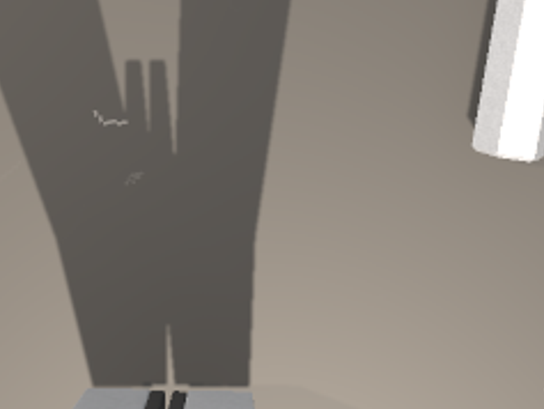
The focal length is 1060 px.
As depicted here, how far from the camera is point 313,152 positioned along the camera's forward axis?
0.144 m

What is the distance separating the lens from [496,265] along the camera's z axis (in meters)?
0.148

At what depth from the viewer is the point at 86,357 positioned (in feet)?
0.490

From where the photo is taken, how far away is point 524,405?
15.2 cm

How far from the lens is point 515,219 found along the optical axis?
0.480 feet

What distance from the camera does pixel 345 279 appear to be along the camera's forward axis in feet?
0.485
